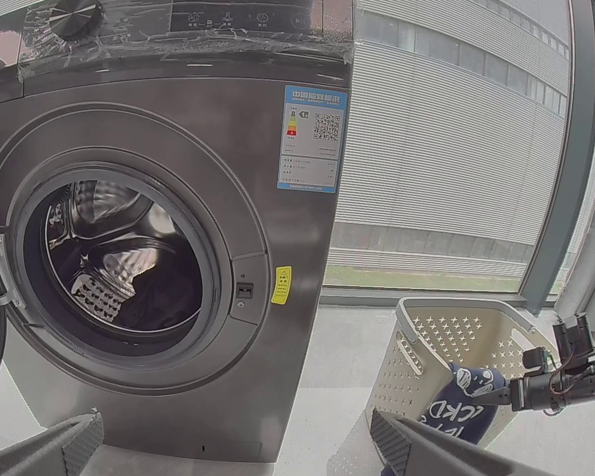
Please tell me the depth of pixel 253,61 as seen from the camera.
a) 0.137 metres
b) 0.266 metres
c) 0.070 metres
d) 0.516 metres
b)
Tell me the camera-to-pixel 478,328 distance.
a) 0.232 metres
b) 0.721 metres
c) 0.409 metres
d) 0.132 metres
b)
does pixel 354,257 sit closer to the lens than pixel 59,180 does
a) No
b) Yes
a)
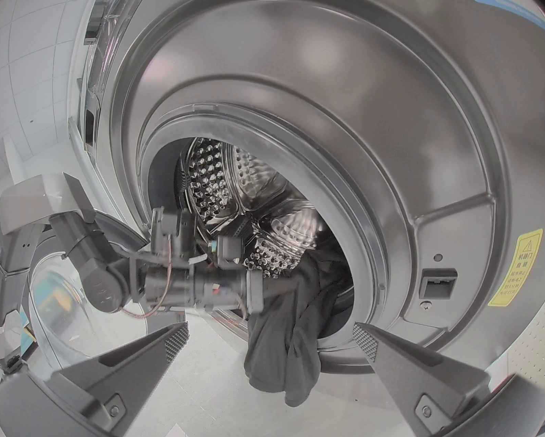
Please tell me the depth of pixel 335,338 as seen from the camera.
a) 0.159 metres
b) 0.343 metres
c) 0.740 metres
a)
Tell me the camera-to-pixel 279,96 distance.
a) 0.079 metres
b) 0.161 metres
a)
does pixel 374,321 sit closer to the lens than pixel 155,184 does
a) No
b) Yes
b)
